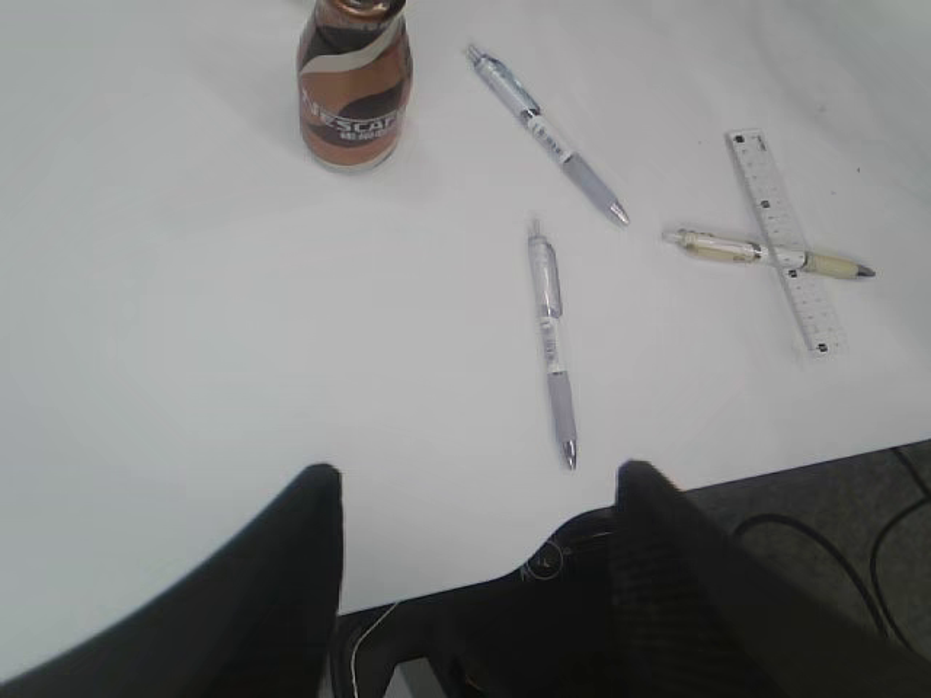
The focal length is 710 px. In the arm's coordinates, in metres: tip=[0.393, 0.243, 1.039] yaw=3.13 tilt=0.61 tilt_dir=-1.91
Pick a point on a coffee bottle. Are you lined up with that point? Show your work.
Coffee bottle: pixel (354, 54)
Where the gripper would land if lowered vertically: (362, 484)
Offset right in the picture ≈ -0.018 m
Offset up in the picture ≈ 0.187 m
Picture right, in the arm's axes = (cos(yaw), sin(yaw)) = (cos(3.13), sin(3.13)) = (-1.000, 0.012)
Picture up, in the arm's axes = (-sin(yaw), cos(yaw)) = (-0.012, -1.000)
Move = offset right * picture right + offset up * picture up = -0.018 * (-1.000, 0.012) + 0.187 * (-0.012, -1.000) = (0.016, -0.187) m
Goal = tip + move = (0.393, 0.243) + (0.016, -0.187) = (0.409, 0.056) m
Length of the move = sqrt(0.016^2 + (-0.187)^2) = 0.188 m
Lined up (within 0.02 m)? 0.188 >= 0.02, so no
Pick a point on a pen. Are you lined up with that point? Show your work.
Pen: pixel (492, 71)
Where the gripper would land if lowered vertically: (362, 484)
Offset right in the picture ≈ 0.071 m
Offset up in the picture ≈ 0.252 m
Picture right, in the arm's axes = (cos(yaw), sin(yaw)) = (cos(3.13), sin(3.13)) = (-1.000, 0.012)
Picture up, in the arm's axes = (-sin(yaw), cos(yaw)) = (-0.012, -1.000)
Move = offset right * picture right + offset up * picture up = 0.071 * (-1.000, 0.012) + 0.252 * (-0.012, -1.000) = (-0.074, -0.251) m
Goal = tip + move = (0.393, 0.243) + (-0.074, -0.251) = (0.319, -0.008) m
Length of the move = sqrt((-0.074)^2 + (-0.251)^2) = 0.262 m
Lined up (within 0.02 m)? 0.262 >= 0.02, so no
